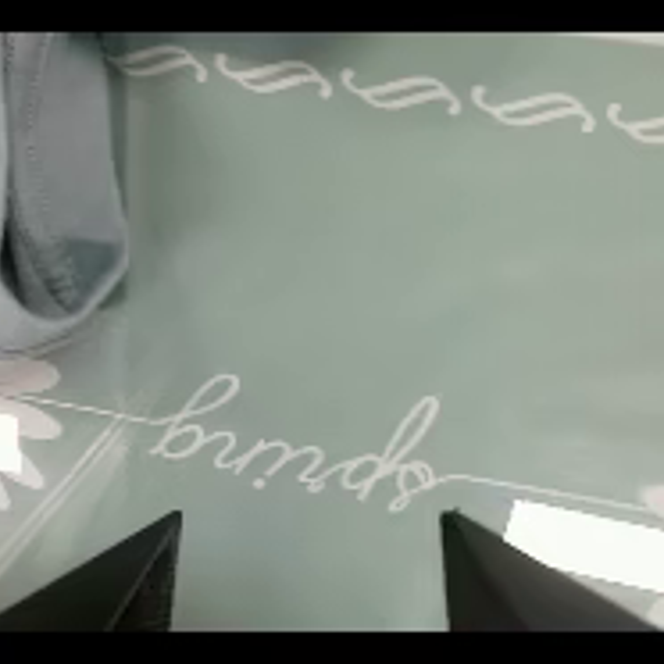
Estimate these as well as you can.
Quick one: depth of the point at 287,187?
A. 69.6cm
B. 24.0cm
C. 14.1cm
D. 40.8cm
B
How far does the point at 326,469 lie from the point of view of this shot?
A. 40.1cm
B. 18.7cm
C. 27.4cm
C
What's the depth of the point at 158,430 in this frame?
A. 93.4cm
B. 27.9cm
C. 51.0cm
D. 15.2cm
B
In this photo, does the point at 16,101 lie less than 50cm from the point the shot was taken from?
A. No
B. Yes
B
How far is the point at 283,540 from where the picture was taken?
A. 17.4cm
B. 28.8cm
B
